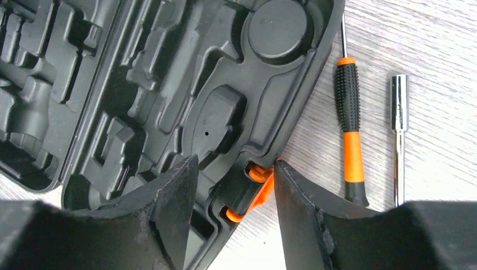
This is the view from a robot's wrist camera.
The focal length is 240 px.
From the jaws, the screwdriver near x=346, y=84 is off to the right as seen in the photo.
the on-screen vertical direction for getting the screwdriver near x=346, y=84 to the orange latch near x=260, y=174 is down
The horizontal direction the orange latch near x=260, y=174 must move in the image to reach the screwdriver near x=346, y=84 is right.
